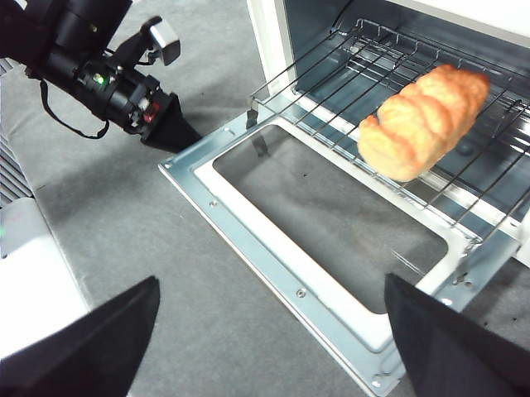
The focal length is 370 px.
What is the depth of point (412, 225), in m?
0.354
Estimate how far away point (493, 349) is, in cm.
7.7
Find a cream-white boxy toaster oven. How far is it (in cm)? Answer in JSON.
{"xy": [280, 181], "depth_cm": 41.6}
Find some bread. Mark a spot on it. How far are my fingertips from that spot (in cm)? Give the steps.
Where the fingertips would meet: pixel (274, 286), depth ≈ 12.3 cm
Bread: pixel (422, 121), depth ≈ 26.4 cm
Ahead = object depth - fingertip depth = 26.4 - 12.3 = 14.1 cm
Right of the fingertips ≈ 10.5 cm
Down from the fingertips ≈ -8.3 cm
Total distance = √(ahead² + right² + down²) = √(14.1² + 10.5² + (-8.3)²) = 19.4 cm
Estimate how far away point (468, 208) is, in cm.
30.0
